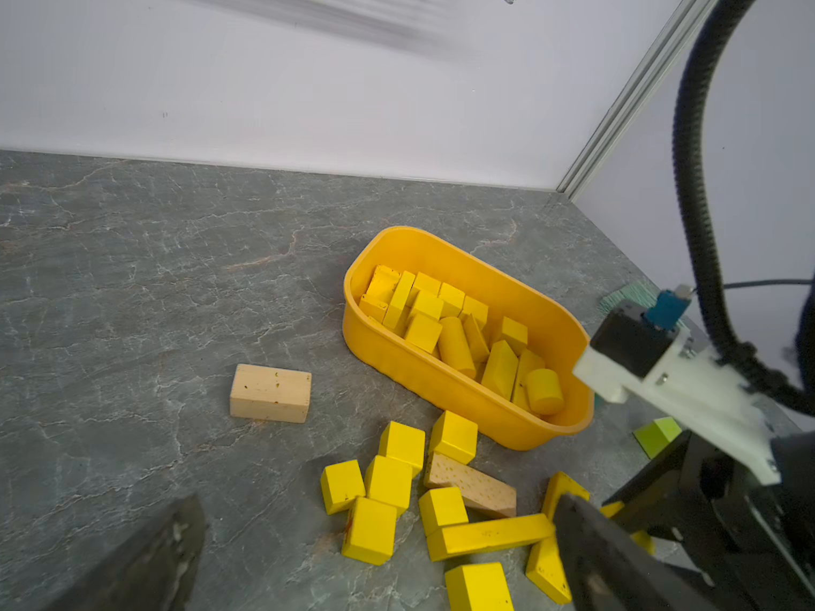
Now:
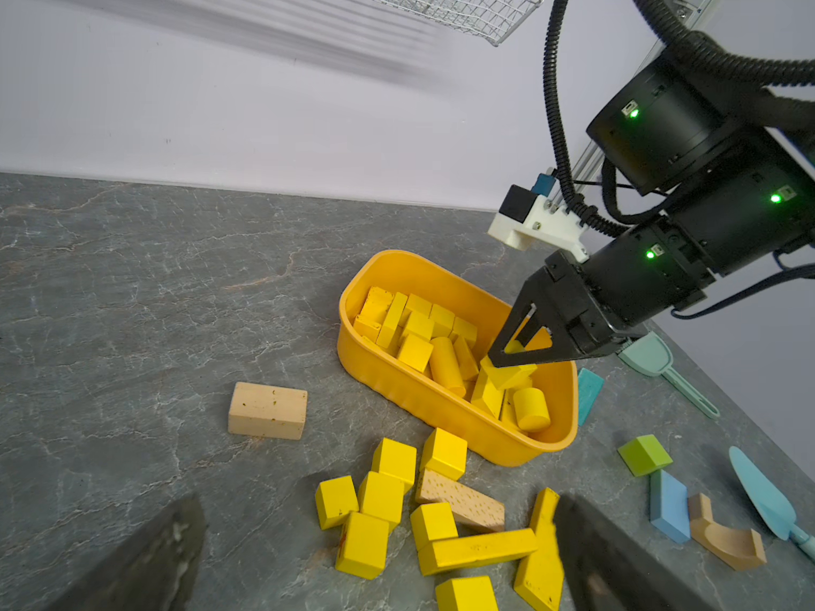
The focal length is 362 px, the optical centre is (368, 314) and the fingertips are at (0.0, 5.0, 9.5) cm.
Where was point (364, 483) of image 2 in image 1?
[371, 468]
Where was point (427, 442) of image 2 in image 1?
[435, 424]
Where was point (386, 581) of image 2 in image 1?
[394, 567]
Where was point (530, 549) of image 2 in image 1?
[542, 535]
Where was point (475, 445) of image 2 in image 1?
[486, 428]
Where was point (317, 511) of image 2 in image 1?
[323, 496]
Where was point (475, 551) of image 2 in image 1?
[486, 537]
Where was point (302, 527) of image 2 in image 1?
[307, 512]
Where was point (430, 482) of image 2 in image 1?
[439, 466]
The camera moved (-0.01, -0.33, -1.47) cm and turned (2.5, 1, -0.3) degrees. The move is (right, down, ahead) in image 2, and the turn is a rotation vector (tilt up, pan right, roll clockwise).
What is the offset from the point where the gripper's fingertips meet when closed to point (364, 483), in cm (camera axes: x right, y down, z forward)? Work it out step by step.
In image 1: (371, 468)
Lens distortion: small
With the camera's turn undone = (371, 468) rotated by (-2.5, -1, 0.3) degrees = (364, 487)
Parallax in y = 487 - 483 = 4 px, too small to triangulate
Estimated depth ~ 28.2 cm
Right of the camera ~ -0.3 cm
Down from the camera ~ 12.3 cm
Offset = (right, down, depth) - fingertips = (-0.3, 12.3, 28.2) - (0.0, 5.0, 9.5) = (-0.3, 7.3, 18.7) cm
Would closing now pinch that exact spot? no
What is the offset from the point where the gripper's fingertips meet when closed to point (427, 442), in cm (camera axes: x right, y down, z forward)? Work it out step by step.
In image 1: (435, 424)
Lens distortion: small
With the camera's turn undone = (435, 424) rotated by (-2.5, -1, 0.3) degrees = (429, 441)
Parallax in x = 429 - 427 = 2 px, too small to triangulate
Estimated depth ~ 33.2 cm
Right of the camera ~ 5.4 cm
Down from the camera ~ 10.9 cm
Offset = (right, down, depth) - fingertips = (5.4, 10.9, 33.2) - (0.0, 5.0, 9.5) = (5.4, 5.9, 23.7) cm
Would closing now pinch that exact spot? no
